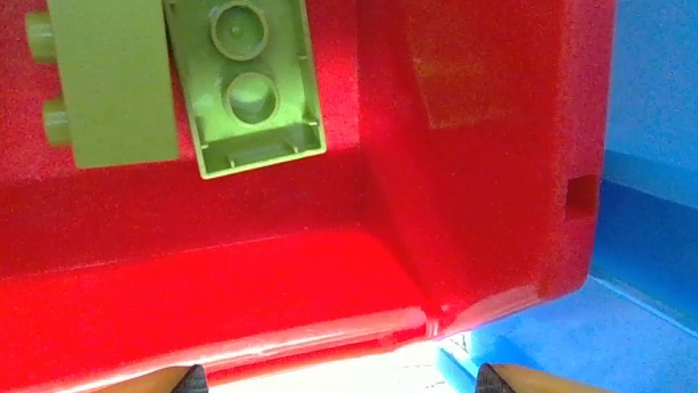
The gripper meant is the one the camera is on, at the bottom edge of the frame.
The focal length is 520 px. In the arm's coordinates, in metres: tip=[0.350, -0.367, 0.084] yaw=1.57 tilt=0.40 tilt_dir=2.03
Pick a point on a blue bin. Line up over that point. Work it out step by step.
Blue bin: at (686, 279)
Spot straight below the gripper: (307, 334)
Offset right in the picture: about 0.058 m
Offset up in the picture: about 0.020 m
Picture right, in the arm's axes = (cos(yaw), sin(yaw)) = (cos(1.57), sin(1.57)) = (0.001, 1.000)
Picture up, in the arm's axes = (-sin(yaw), cos(yaw)) = (-1.000, 0.001)
Move = offset right * picture right + offset up * picture up = 0.058 * (0.001, 1.000) + 0.020 * (-1.000, 0.001) = (-0.020, 0.058) m
New position = tip + move = (0.350, -0.367) + (-0.020, 0.058) = (0.330, -0.309) m
Length of the move = sqrt((-0.020)^2 + 0.058^2) = 0.061 m
Lined up before moving (within 0.02 m)? 0.061 >= 0.02, so no
